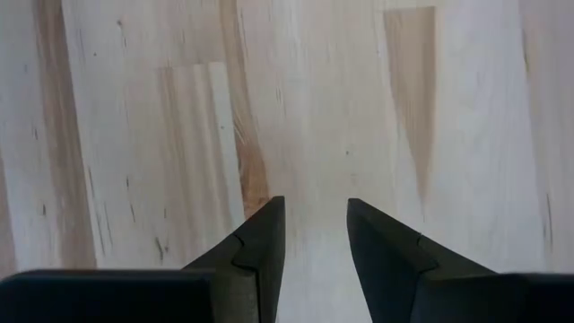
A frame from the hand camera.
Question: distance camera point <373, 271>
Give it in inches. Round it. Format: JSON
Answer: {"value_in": 3}

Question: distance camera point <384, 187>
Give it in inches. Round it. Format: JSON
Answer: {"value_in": 7}

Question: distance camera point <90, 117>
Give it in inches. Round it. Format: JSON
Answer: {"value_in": 6}

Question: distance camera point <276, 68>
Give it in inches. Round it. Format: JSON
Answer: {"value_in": 7}

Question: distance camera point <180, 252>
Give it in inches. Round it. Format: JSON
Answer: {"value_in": 7}

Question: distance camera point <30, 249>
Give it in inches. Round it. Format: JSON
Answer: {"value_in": 6}

